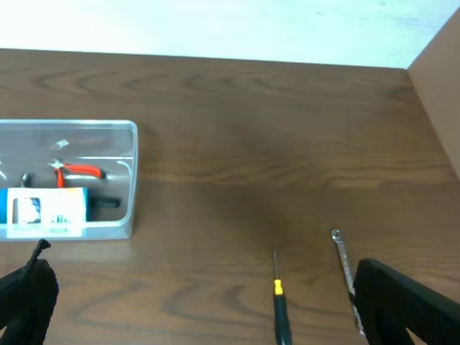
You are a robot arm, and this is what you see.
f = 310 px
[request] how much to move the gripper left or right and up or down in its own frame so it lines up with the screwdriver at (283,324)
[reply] right: 0.116 m, down: 0.318 m
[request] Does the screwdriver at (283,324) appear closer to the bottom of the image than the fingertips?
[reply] yes
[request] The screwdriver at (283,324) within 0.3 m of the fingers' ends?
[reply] no
